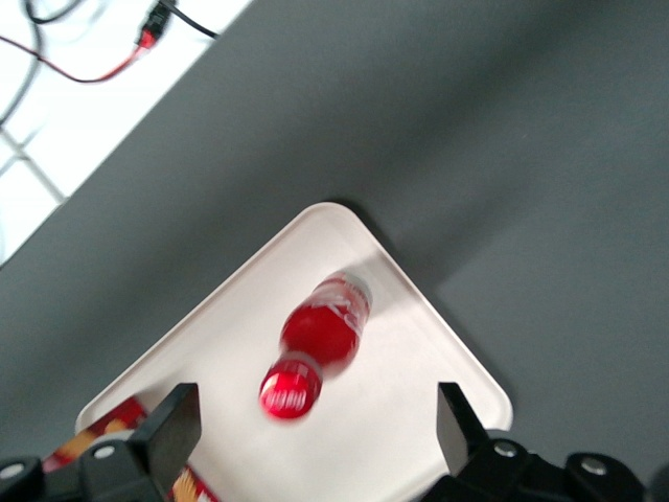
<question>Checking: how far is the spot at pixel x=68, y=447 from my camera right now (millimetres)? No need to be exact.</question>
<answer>Looking through the camera, the spot at pixel x=68, y=447 is about 335 millimetres away.</answer>
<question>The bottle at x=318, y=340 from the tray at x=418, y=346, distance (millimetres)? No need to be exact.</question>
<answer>Between the bottle at x=318, y=340 and the tray at x=418, y=346, the distance is 158 millimetres.</answer>
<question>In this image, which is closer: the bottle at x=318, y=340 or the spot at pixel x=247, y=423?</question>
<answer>Of the bottle at x=318, y=340 and the spot at pixel x=247, y=423, the lower depth value goes to the bottle at x=318, y=340.</answer>
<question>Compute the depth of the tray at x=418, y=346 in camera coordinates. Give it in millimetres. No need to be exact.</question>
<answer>The estimated depth of the tray at x=418, y=346 from the camera is 359 millimetres.</answer>
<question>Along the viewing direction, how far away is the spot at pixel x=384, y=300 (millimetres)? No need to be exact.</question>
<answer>Looking through the camera, the spot at pixel x=384, y=300 is about 358 millimetres away.</answer>
